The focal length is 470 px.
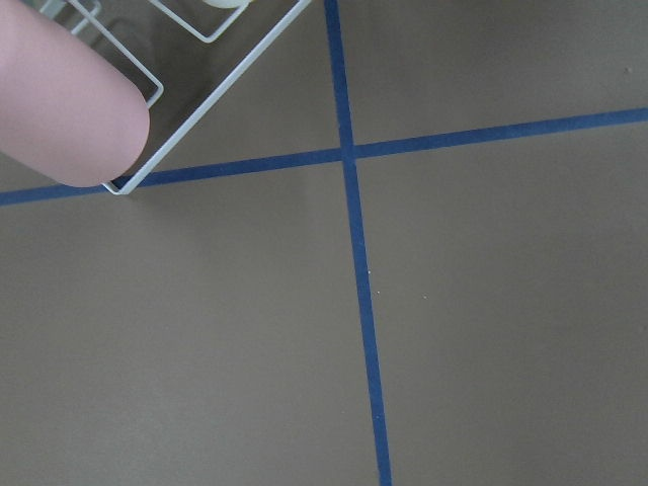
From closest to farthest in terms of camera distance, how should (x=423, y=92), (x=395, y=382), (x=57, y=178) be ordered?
(x=57, y=178) → (x=423, y=92) → (x=395, y=382)

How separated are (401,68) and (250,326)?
0.226 metres

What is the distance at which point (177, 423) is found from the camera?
37.7 cm

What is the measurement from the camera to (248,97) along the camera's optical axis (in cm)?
35.0

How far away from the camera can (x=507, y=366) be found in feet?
1.195

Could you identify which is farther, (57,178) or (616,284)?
(616,284)

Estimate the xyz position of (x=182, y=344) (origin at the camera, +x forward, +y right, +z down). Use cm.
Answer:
(37.0, -11.1, 7.9)

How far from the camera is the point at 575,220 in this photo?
1.152 feet

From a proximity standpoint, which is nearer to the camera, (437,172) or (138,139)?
(138,139)

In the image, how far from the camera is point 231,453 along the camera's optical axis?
1.240ft

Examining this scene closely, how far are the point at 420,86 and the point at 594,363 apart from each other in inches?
9.86

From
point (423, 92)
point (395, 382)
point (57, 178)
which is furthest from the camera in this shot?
point (395, 382)

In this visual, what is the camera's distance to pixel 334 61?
0.345 meters

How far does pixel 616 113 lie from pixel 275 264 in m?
0.275

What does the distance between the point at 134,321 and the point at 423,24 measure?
1.029 feet

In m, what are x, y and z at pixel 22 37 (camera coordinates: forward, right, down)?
(0.207, -0.134, -0.092)

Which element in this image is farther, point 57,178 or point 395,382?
point 395,382

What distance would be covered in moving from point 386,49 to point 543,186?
154 mm

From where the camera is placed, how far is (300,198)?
14.03 inches

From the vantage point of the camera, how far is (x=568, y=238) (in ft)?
1.157

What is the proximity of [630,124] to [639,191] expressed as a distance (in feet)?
0.165

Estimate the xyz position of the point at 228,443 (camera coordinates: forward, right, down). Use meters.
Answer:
(0.377, -0.077, 0.160)

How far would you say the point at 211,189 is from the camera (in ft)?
1.173
